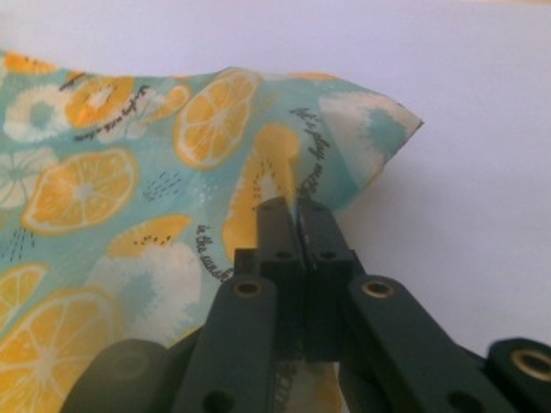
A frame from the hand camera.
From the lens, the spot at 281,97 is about 13.6 cm away.
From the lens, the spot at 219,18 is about 25.4 cm away.
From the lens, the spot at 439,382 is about 4.9 cm away.
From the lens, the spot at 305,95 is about 13.4 cm away.
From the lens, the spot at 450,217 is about 15.1 cm away.
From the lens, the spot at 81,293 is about 11.6 cm away.
